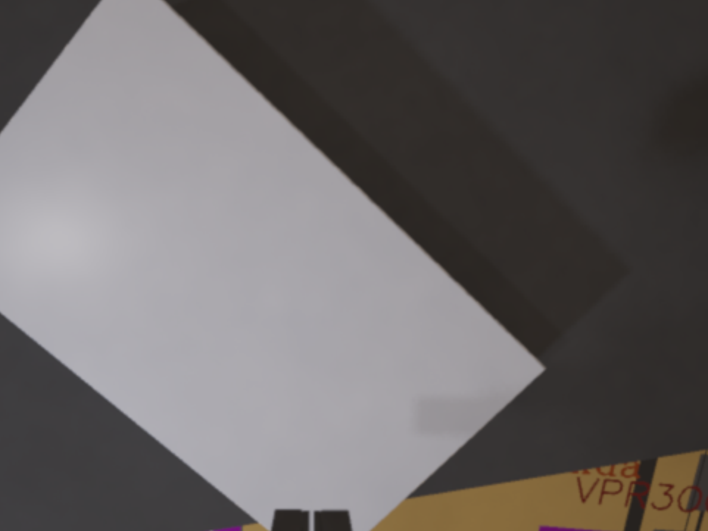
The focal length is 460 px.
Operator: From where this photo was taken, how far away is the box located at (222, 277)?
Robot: 0.177 meters.
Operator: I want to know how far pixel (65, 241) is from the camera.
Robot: 0.170 meters.
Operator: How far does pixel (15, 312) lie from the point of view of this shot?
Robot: 0.172 meters.
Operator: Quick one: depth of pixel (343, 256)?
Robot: 0.180 meters.
